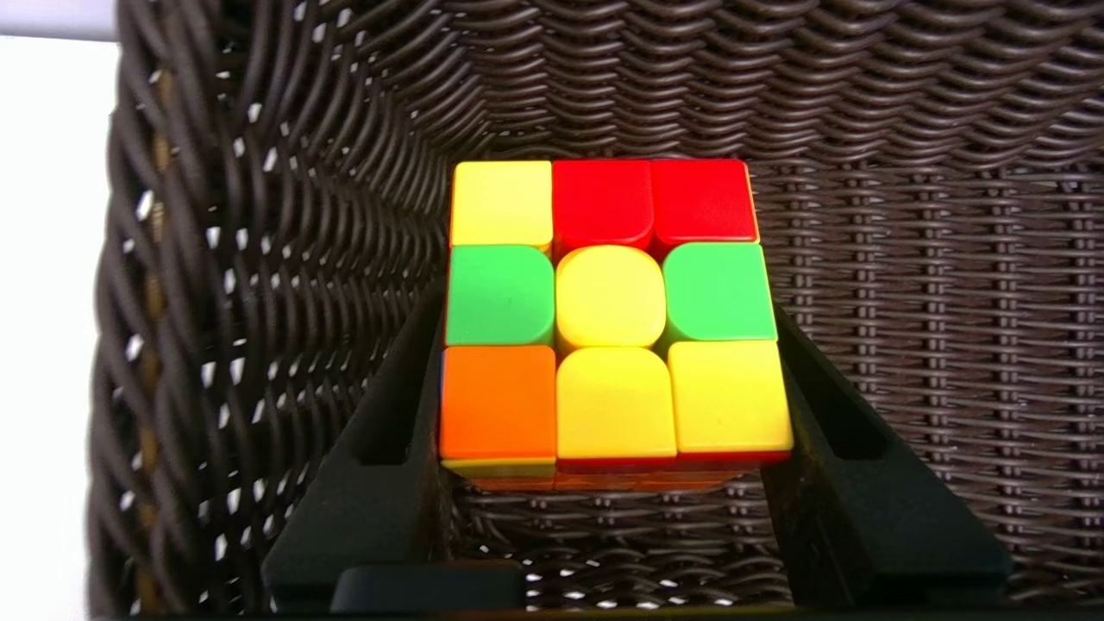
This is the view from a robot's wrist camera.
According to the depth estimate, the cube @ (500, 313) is 4 inches from the camera.
